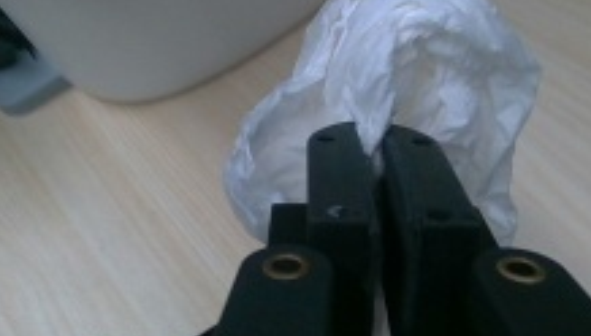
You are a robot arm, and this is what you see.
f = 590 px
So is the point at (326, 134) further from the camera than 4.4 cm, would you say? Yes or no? Yes
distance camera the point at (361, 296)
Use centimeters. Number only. 8.0
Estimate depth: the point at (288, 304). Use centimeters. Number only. 6.6
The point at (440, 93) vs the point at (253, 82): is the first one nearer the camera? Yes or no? Yes
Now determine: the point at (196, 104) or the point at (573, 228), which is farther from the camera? point at (196, 104)
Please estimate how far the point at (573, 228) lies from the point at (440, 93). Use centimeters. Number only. 12.7
